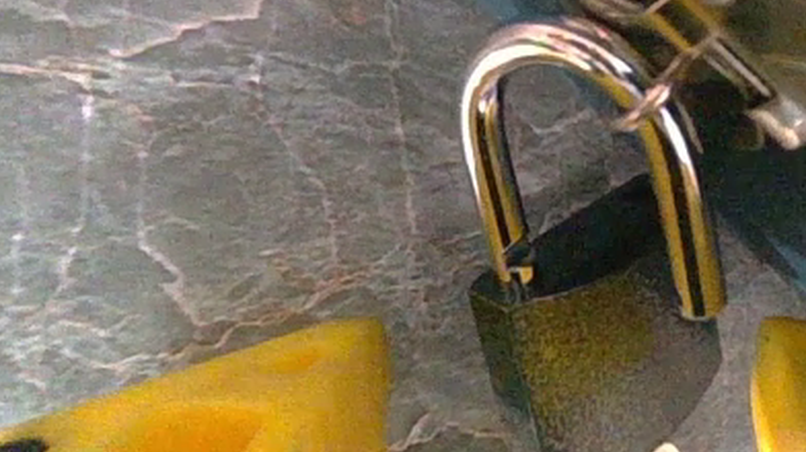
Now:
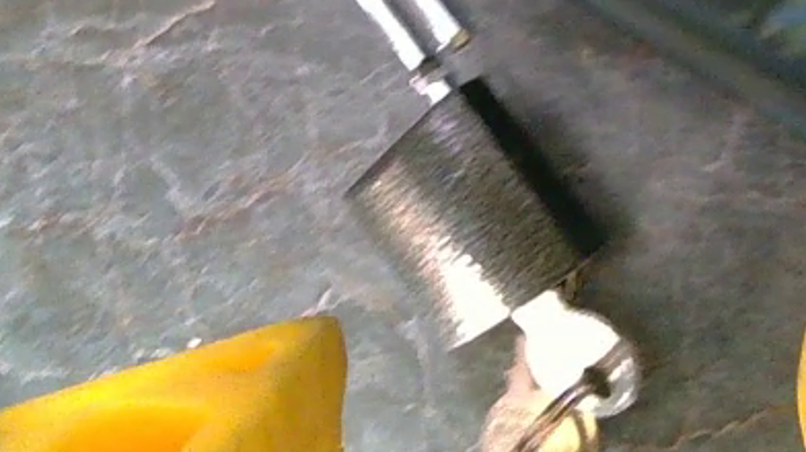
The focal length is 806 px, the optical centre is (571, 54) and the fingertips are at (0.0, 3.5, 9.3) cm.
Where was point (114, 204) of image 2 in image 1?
[58, 299]
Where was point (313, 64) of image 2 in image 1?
[418, 124]
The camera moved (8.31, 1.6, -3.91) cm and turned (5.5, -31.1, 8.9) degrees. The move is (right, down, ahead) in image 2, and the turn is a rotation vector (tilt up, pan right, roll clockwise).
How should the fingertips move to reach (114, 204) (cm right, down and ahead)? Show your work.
Same point in image 1: (58, 299)
Lens distortion: small
Without the rotation = (58, 299) rotated by (-5.5, 31.1, -8.9) degrees = (585, 380)
Shift in x = 585 − 114 = 471 px
Pixels from centre = 585 − 571 = 14 px
Depth = (focal length × move right − pixels from centre × move ahead) ÷ shift = (806 × 8.31 − 14 × (-3.91)) ÷ 471 = (6697.86 − (-54.74)) ÷ 471 = 6752.6 ÷ 471 = 14.3 cm
Right of the camera = (x − centre x) × depth ÷ focal length = (114 − 571) × 14.3 ÷ 806 = -8.1 cm
Down from the camera = (y − centre y) × depth ÷ focal length = (204 − 54) × 14.3 ÷ 806 = 2.7 cm
Offset = (right, down, depth) − fingertips = (-8.1, 2.7, 14.3) − (0.0, 3.5, 9.3) = (-8.1, -0.8, 5.0) cm
Would the fingertips close on that exact spot? no
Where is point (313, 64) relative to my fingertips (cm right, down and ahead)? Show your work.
Same point in image 1: (418, 124)
Lens distortion: small
Without the rotation = (418, 124) rotated by (-5.5, 31.1, -8.9) degrees = (890, 199)
Shift in x = 890 − 313 = 577 px
Pixels from centre = 890 − 571 = 319 px
Depth = (focal length × move right − pixels from centre × move ahead) ÷ shift = (806 × 8.31 − 319 × (-3.91)) ÷ 577 = (6697.86 − (-1247.29)) ÷ 577 = 7945.15 ÷ 577 = 13.8 cm
Right of the camera = (x − centre x) × depth ÷ focal length = (313 − 571) × 13.8 ÷ 806 = -4.4 cm
Down from the camera = (y − centre y) × depth ÷ focal length = (64 − 54) × 13.8 ÷ 806 = 0.2 cm
Offset = (right, down, depth) − fingertips = (-4.4, 0.2, 13.8) − (0.0, 3.5, 9.3) = (-4.4, -3.3, 4.5) cm
Would the fingertips close on that exact spot? no
